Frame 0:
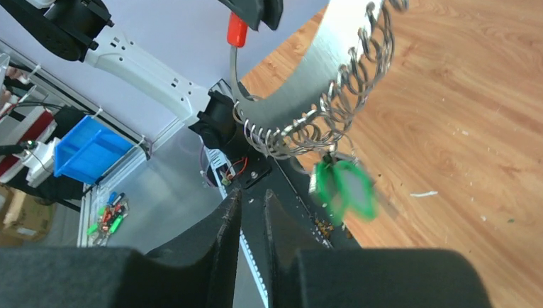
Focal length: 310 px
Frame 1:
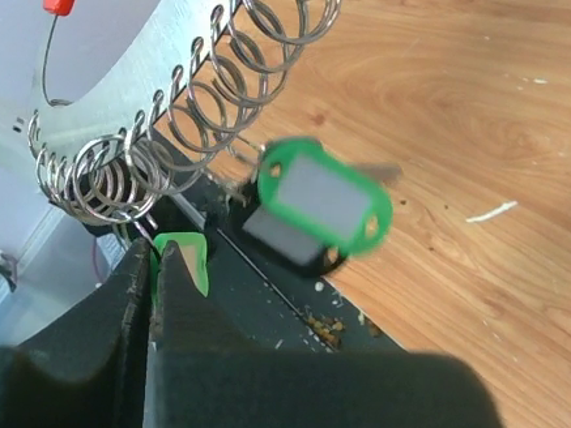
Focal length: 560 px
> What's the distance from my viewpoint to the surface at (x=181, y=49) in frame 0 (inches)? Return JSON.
{"answer_in": 30.8}
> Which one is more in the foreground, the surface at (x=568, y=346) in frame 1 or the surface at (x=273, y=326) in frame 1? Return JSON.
{"answer": "surface at (x=568, y=346) in frame 1"}
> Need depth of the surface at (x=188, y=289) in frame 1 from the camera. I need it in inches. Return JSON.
{"answer_in": 4.2}
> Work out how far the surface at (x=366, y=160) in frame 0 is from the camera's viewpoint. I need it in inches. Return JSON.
{"answer_in": 19.2}
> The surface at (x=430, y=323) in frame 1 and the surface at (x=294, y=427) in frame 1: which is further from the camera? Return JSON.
{"answer": "surface at (x=430, y=323) in frame 1"}
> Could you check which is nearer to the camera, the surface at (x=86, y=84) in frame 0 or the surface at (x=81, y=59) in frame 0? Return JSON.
{"answer": "surface at (x=81, y=59) in frame 0"}
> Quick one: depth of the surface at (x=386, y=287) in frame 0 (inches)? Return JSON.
{"answer_in": 1.2}
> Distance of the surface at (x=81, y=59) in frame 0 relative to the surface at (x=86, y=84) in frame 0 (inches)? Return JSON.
{"answer_in": 13.4}
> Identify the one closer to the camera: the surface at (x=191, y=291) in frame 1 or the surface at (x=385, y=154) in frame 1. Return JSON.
{"answer": "surface at (x=191, y=291) in frame 1"}
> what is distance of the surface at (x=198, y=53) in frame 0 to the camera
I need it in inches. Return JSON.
{"answer_in": 31.8}
